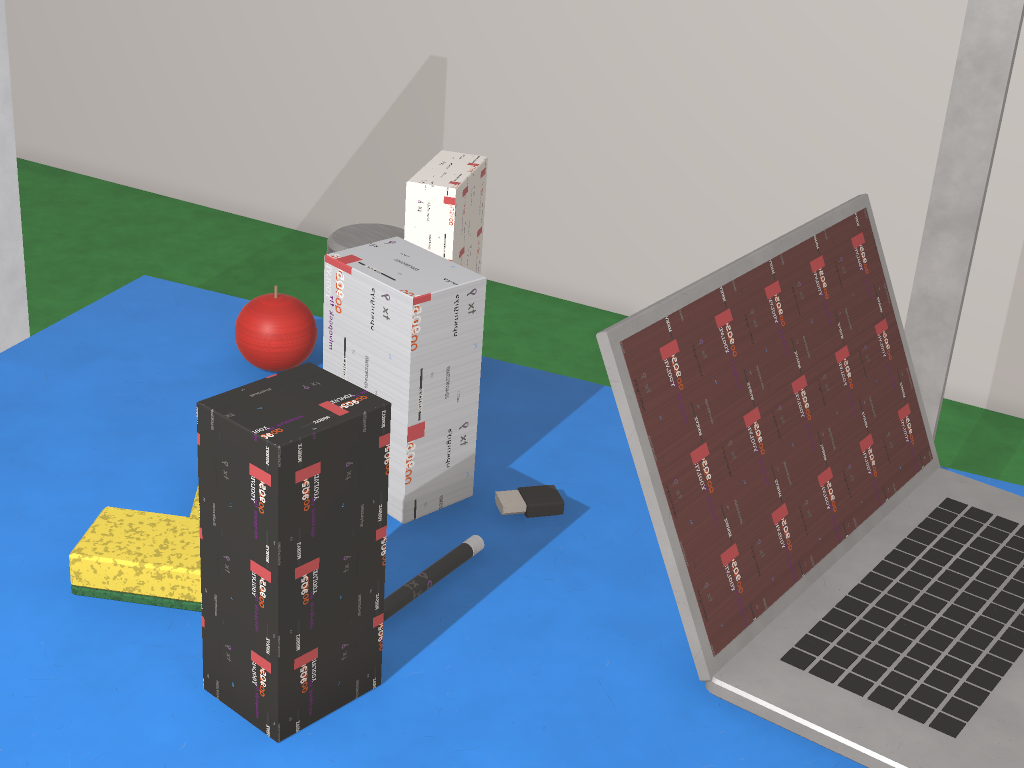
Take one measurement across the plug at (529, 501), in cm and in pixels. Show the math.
True size: about 4.6 cm
Edges: (497, 504), (562, 499)
Size in the image = sqrt((562 - 497)^2 + (504 - 499)^2) = 65 px
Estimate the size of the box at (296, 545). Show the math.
True size: about 20.1 cm
Edges: (292, 368), (301, 729)
Size in the image = sqrt((301 - 292)^2 + (729 - 368)^2) = 361 px
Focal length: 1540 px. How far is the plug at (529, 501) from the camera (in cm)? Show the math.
Depth = focal length * true size / size in the image = 1540 * 4.6 / 65 = 109.0 cm
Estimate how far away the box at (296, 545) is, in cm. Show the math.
Depth = focal length * true size / size in the image = 1540 * 20.1 / 361 = 85.7 cm
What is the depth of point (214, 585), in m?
0.843
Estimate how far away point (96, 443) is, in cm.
113.6
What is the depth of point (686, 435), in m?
0.917
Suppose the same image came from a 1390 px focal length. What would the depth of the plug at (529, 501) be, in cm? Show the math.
Depth = focal length * true size / size in the image = 1390 * 4.6 / 65 = 98.4 cm
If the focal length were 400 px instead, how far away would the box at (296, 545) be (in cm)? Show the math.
Depth = focal length * true size / size in the image = 400 * 20.1 / 361 = 22.3 cm
